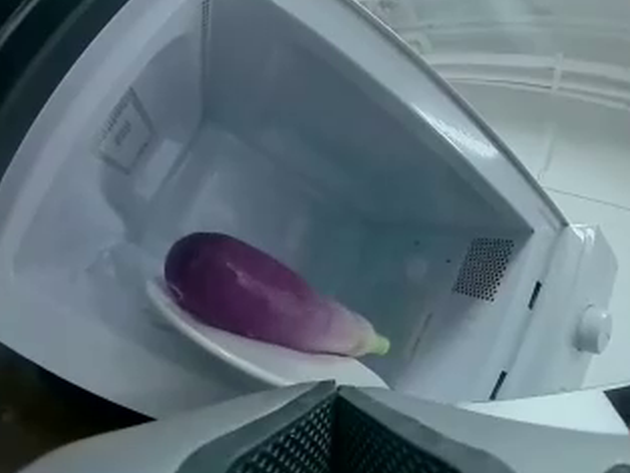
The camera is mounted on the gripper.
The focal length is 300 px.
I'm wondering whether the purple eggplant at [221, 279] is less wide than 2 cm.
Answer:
No
